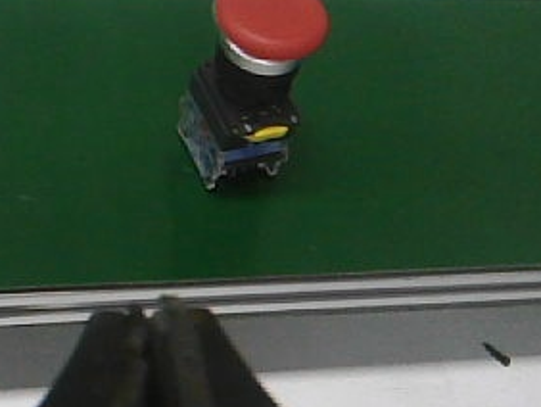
what depth is the spot at pixel 294,144 at
Answer:
About 37.2 centimetres.
Which is closer: the spot at pixel 453,400, the spot at pixel 208,392?
Answer:
The spot at pixel 208,392.
what is distance between the spot at pixel 340,196 and the spot at pixel 453,400
Answer:
About 10.4 centimetres.
What depth does the camera see the spot at pixel 340,196 at?
Answer:
About 36.1 centimetres.
Distance of the spot at pixel 85,379 from the lens?
Answer:
About 9.7 centimetres.
The spot at pixel 434,146 — depth?
Answer:
About 39.0 centimetres.
Check whether the distance from the camera to the spot at pixel 204,392 exceeds 14 centimetres. Reply YES or NO.
Answer:
NO.
Based on this photo, what's the distance between the spot at pixel 434,146 and the spot at pixel 294,144?
Answer:
About 5.9 centimetres.
